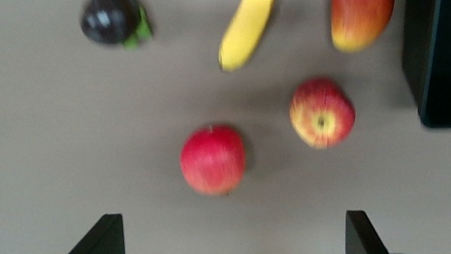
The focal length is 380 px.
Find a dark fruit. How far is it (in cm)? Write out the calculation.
Pixel: (111, 17)
Edges: (80, 17), (146, 17)
Size in the image = 146 − 80 = 66 px
True size ≈ 6.7 cm
Depth = focal length × true size ÷ size in the image = 380 × 6.7 ÷ 66 = 38.6 cm
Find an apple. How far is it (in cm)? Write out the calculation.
Pixel: (321, 113)
Edges: (299, 85), (341, 141)
Size in the image = √((341 − 299)² + (141 − 85)²) = 70 px
True size ≈ 7.4 cm
Depth = focal length × true size ÷ size in the image = 380 × 7.4 ÷ 70 = 40.2 cm
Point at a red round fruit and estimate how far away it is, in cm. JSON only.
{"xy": [213, 159], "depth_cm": 41.9}
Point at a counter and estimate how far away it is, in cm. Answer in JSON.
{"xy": [24, 134], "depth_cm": 49.8}
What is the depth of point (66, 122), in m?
0.49
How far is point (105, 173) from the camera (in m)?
0.51
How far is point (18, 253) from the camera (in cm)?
58.4
